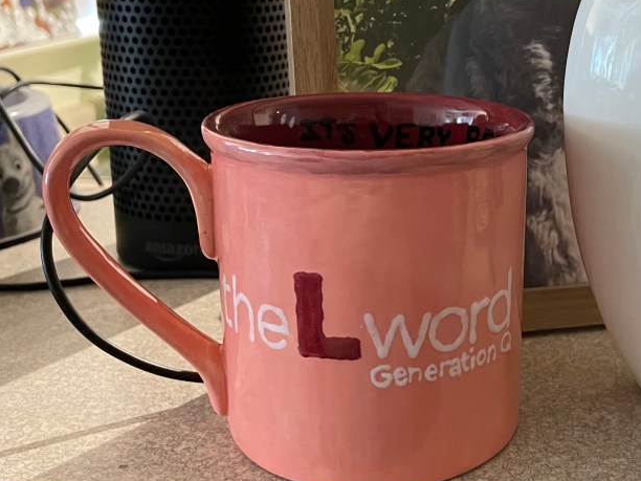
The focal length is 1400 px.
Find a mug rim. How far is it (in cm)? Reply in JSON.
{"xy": [367, 156], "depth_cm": 37.3}
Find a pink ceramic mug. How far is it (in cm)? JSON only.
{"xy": [347, 278], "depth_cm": 38.0}
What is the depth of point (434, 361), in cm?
39.0
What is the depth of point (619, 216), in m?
0.423
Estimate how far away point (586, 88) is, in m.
0.422
